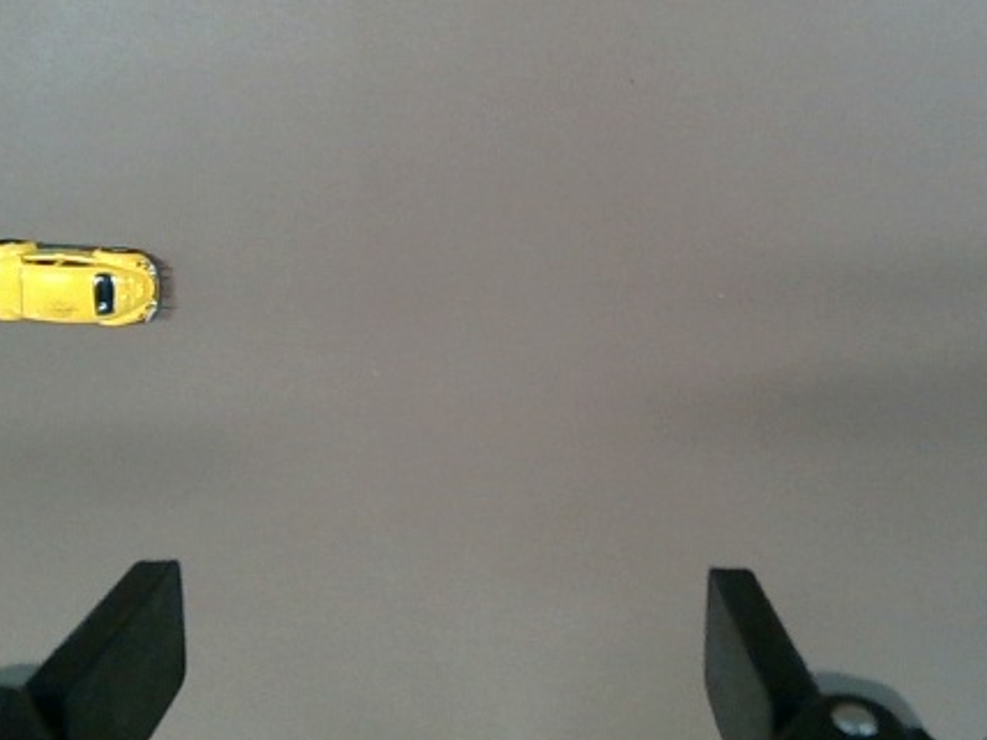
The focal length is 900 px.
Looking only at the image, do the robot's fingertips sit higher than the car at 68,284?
No.
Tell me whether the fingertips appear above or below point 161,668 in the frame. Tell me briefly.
In the frame, the fingertips are above point 161,668.
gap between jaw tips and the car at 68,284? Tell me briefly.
442 mm from the fingertips.
